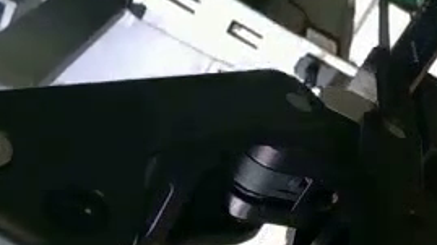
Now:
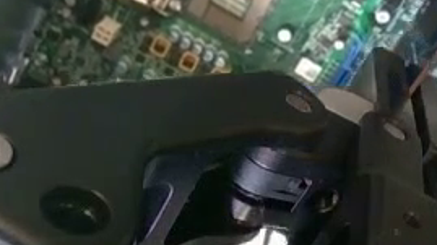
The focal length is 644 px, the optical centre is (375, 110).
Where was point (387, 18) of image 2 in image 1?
out of view
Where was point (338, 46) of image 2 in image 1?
out of view
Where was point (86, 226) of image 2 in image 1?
on the gripper
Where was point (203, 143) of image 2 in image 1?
on the gripper
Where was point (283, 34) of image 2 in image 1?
out of view
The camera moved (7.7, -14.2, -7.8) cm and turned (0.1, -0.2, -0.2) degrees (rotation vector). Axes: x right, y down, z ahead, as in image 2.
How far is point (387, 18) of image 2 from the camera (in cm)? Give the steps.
In image 1: out of view, so can't triangulate
Depth ≈ 36.5 cm
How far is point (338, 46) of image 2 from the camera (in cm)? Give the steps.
In image 1: out of view, so can't triangulate
Depth ≈ 37.2 cm
